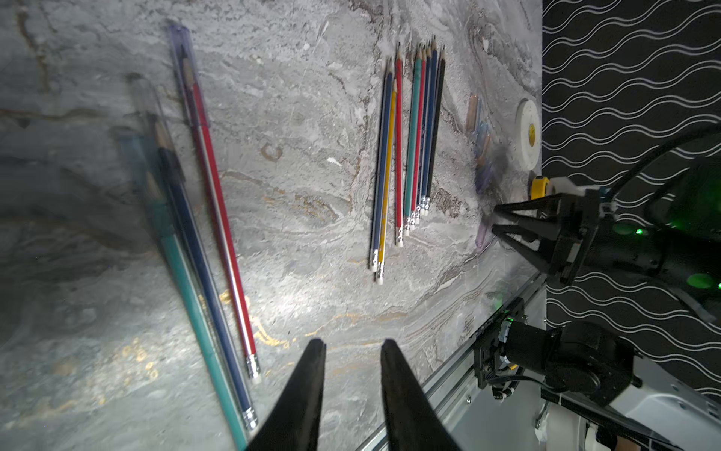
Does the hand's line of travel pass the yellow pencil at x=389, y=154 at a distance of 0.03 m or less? no
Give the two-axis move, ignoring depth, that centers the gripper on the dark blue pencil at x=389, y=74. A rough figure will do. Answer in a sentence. To center the dark blue pencil at x=389, y=74 on the tool axis, the gripper moves 0.03 m to the right and 0.09 m up.
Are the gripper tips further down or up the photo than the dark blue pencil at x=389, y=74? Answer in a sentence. In the photo, the gripper tips appear further down.
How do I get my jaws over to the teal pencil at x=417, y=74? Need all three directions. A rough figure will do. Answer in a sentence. Measured from the fingertips in the gripper frame, the teal pencil at x=417, y=74 lies 0.06 m to the right, 0.09 m up and 0.23 m forward.
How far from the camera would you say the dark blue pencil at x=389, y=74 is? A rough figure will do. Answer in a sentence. Relative to the camera, the dark blue pencil at x=389, y=74 sits at a depth of 0.24 m.
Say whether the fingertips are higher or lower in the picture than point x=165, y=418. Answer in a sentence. The fingertips are higher in the picture.
